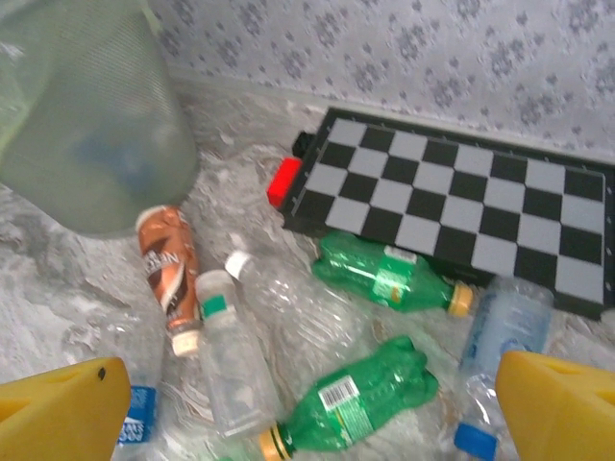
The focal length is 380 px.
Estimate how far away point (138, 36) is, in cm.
34.8
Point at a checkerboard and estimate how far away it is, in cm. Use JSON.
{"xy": [487, 206], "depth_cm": 41.3}
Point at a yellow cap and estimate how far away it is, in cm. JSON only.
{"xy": [462, 295], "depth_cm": 36.1}
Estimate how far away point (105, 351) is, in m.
0.41
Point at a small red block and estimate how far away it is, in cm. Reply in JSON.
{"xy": [282, 180], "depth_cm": 47.0}
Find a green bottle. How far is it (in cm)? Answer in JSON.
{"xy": [351, 402], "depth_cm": 30.8}
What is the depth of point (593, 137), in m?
0.49
